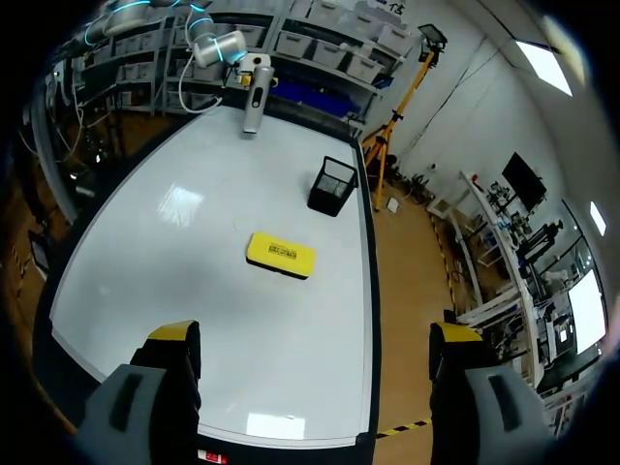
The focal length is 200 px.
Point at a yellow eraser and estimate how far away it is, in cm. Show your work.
Location: (274, 254)
Endpoints: (249, 245), (313, 266)
Span in the image = sqrt((313 - 249)^2 + (266 - 245)^2) = 67 px
Real span: about 11.0 cm
Distance from the camera = focal length * real span / span in the image = 200 * 11.0 / 67 = 32.8 cm
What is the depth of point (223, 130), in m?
0.523
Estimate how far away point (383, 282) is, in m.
1.437
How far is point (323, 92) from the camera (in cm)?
151.3
